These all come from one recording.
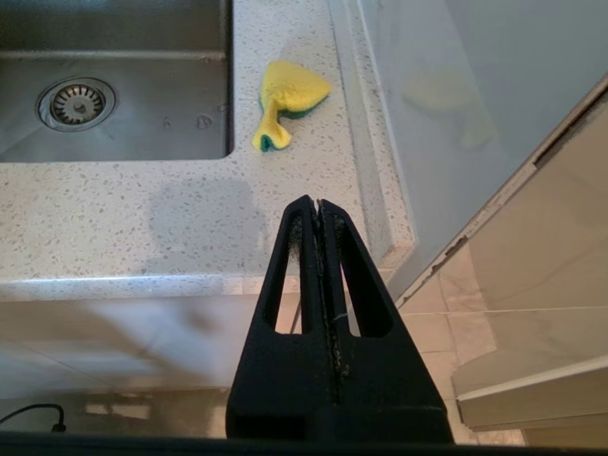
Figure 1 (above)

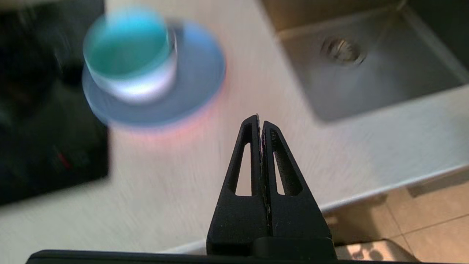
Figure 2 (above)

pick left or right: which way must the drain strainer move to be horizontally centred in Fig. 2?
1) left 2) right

1

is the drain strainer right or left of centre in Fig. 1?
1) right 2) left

2

